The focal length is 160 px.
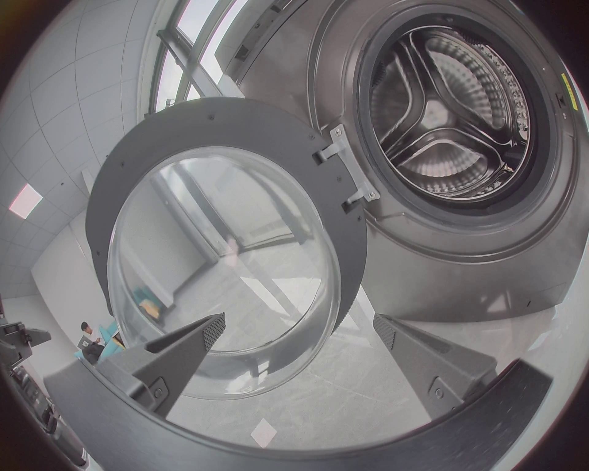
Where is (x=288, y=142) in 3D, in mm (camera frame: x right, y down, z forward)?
(-8, -108, 169)

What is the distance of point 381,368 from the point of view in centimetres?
30.7

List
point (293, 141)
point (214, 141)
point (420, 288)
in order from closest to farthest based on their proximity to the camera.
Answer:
1. point (214, 141)
2. point (293, 141)
3. point (420, 288)

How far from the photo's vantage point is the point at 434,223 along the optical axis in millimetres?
195

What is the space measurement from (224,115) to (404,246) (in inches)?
12.92

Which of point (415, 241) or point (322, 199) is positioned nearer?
point (322, 199)

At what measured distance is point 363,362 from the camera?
0.35m

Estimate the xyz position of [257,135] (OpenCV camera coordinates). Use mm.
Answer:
(-42, -112, 158)

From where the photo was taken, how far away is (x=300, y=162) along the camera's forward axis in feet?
0.58

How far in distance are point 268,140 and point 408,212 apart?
21.5 centimetres

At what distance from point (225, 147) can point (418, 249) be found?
1.069 ft

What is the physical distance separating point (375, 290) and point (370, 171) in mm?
294

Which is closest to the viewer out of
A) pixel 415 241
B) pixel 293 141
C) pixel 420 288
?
pixel 293 141

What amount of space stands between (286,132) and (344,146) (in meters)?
0.08

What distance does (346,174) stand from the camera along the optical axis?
7.75 inches

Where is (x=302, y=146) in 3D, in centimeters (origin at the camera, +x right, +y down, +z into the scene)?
(0.9, -10.4, 17.4)

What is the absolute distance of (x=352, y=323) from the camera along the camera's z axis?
1.609 ft

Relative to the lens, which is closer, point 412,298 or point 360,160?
point 360,160

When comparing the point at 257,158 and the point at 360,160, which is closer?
the point at 257,158

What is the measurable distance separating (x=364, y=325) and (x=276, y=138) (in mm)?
561

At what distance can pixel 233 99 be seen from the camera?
0.471 ft

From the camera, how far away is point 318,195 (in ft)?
0.63

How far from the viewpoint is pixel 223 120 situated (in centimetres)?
14.5
